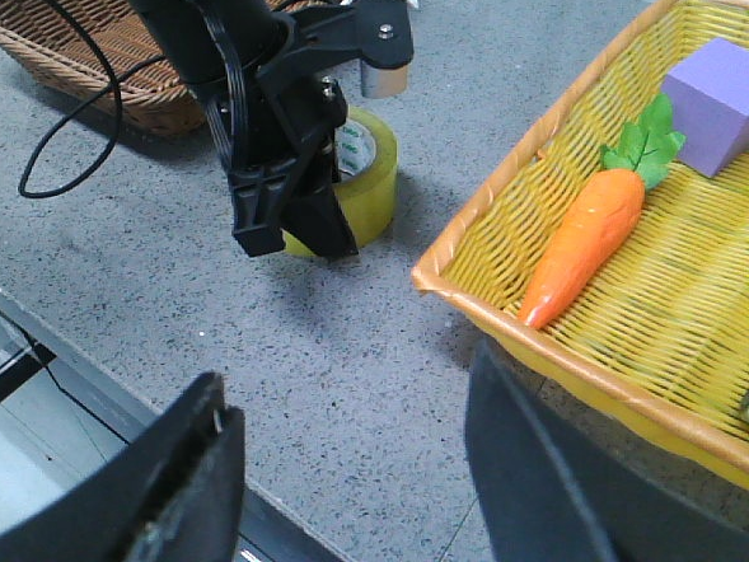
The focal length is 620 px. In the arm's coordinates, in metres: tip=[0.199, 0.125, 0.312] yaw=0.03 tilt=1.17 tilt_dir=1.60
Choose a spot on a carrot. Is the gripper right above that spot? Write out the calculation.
Carrot: at (584, 238)
Spot straight below the gripper: below the image
Offset right in the image ≈ 0.138 m
Offset up in the image ≈ 0.206 m
Image right, in the arm's axes = (cos(yaw), sin(yaw)) = (cos(0.03), sin(0.03)) = (1.000, 0.030)
Image up, in the arm's axes = (-sin(yaw), cos(yaw)) = (-0.030, 1.000)
Move = offset right × image right + offset up × image up = 0.138 × (1.000, 0.030) + 0.206 × (-0.030, 1.000) = (0.132, 0.210) m
Target = tip + move = (0.199, 0.125) + (0.132, 0.210) = (0.331, 0.335) m
Length of the move = √(0.132² + 0.210²) = 0.248 m
Lined up (within 0.02 m)? 0.248 ≥ 0.02, so no
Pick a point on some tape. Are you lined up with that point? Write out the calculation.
Tape: at (374, 186)
Spot straight below the gripper: below the image
Offset right in the image ≈ 0.017 m
Offset up in the image ≈ 0.242 m
Image right, in the arm's axes = (cos(yaw), sin(yaw)) = (cos(0.03), sin(0.03)) = (1.000, 0.030)
Image up, in the arm's axes = (-sin(yaw), cos(yaw)) = (-0.030, 1.000)
Move = offset right × image right + offset up × image up = 0.017 × (1.000, 0.030) + 0.242 × (-0.030, 1.000) = (0.010, 0.243) m
Target = tip + move = (0.199, 0.125) + (0.010, 0.243) = (0.209, 0.368) m
Length of the move = √(0.010² + 0.243²) = 0.243 m
Lined up (within 0.02 m)? 0.243 ≥ 0.02, so no
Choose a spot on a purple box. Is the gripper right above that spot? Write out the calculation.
Purple box: at (711, 85)
Spot straight below the gripper: below the image
Offset right in the image ≈ 0.240 m
Offset up in the image ≈ 0.306 m
Image right, in the arm's axes = (cos(yaw), sin(yaw)) = (cos(0.03), sin(0.03)) = (1.000, 0.030)
Image up, in the arm's axes = (-sin(yaw), cos(yaw)) = (-0.030, 1.000)
Move = offset right × image right + offset up × image up = 0.240 × (1.000, 0.030) + 0.306 × (-0.030, 1.000) = (0.231, 0.313) m
Target = tip + move = (0.199, 0.125) + (0.231, 0.313) = (0.430, 0.438) m
Length of the move = √(0.231² + 0.313²) = 0.389 m
Lined up (within 0.02 m)? 0.389 ≥ 0.02, so no
